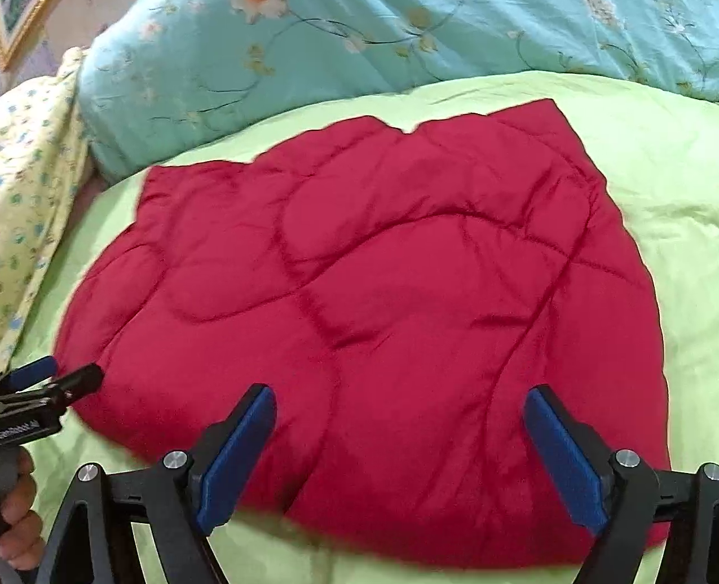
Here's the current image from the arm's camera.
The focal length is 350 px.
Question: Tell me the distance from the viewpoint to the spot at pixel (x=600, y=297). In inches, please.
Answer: It's about 5.0 inches away.

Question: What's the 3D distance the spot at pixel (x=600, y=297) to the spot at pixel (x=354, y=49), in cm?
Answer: Straight line: 50.0 centimeters.

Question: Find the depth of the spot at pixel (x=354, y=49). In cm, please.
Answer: Close to 43.7 centimeters.

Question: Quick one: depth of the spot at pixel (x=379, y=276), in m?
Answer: 0.165 meters or so.

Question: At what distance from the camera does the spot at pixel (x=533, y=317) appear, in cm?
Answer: Around 13.8 centimeters.

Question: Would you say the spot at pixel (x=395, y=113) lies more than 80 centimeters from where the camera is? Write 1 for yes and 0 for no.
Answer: 0

